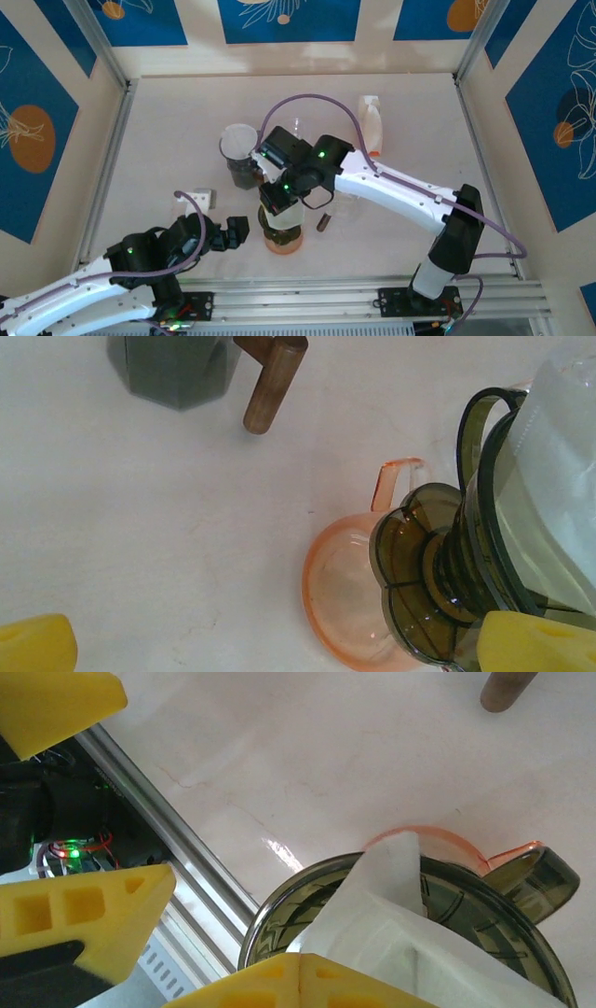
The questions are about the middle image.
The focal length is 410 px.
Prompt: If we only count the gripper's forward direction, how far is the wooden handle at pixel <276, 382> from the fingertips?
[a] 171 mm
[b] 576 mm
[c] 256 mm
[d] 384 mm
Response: [a] 171 mm

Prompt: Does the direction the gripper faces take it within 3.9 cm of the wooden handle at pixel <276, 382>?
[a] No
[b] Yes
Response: [b] Yes

